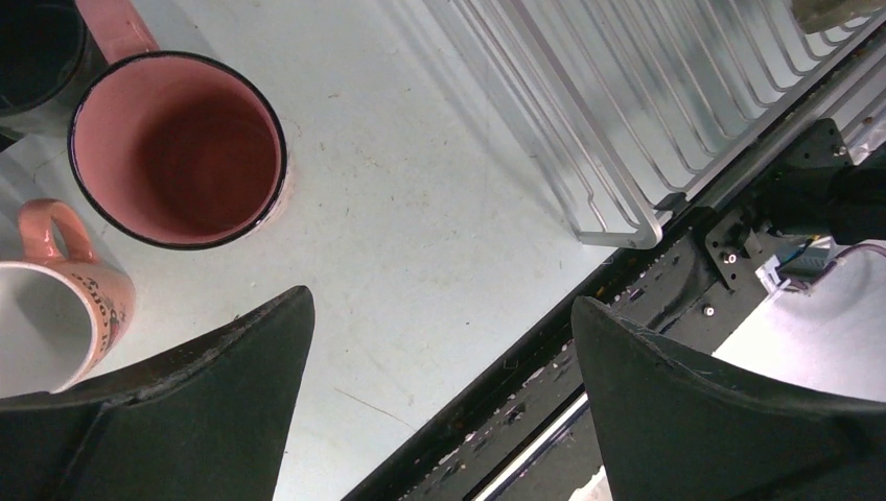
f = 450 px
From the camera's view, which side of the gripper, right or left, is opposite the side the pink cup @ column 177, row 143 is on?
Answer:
right
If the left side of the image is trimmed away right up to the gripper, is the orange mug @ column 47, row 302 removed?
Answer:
yes
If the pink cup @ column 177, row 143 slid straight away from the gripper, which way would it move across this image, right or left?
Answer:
left
